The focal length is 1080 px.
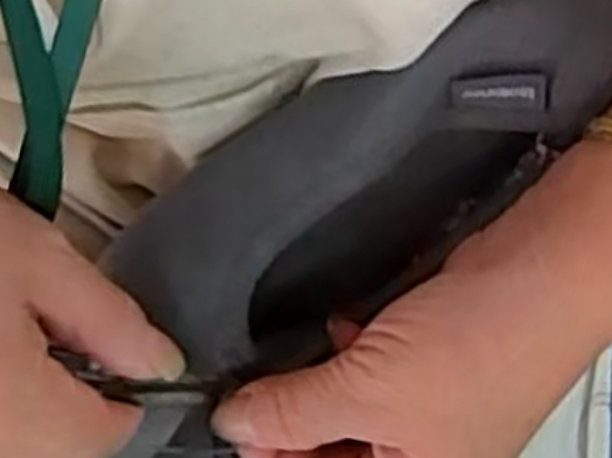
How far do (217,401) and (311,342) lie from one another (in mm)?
38

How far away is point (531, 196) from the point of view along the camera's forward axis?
328mm

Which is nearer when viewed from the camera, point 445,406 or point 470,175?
point 445,406

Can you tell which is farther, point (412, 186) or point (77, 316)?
point (412, 186)

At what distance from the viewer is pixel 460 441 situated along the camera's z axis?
0.304 m

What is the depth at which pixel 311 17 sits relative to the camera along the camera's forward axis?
29.6cm

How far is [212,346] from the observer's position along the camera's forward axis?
0.352 meters

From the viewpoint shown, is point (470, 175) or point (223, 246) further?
point (470, 175)

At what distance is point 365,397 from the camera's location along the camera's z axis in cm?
30.7

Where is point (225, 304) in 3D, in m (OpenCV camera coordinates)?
(-0.026, 0.024, 0.348)

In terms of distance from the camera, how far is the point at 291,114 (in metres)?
0.348

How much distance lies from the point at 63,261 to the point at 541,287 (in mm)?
133

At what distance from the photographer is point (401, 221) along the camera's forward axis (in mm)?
384

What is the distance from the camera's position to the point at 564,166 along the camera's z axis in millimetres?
322

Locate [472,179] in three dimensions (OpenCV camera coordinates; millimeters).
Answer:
(59, -18, 386)

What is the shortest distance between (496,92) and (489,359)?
0.090 metres

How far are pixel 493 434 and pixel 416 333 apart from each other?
0.118ft

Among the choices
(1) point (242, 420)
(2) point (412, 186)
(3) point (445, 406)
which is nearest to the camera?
(3) point (445, 406)

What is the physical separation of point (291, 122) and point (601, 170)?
0.099m

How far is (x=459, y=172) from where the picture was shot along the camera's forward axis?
383mm

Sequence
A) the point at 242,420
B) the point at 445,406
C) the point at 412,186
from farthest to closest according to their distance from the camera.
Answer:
the point at 412,186, the point at 242,420, the point at 445,406

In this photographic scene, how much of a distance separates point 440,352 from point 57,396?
0.343ft

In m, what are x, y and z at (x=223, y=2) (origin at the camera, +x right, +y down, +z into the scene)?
(-0.022, -0.062, 0.297)
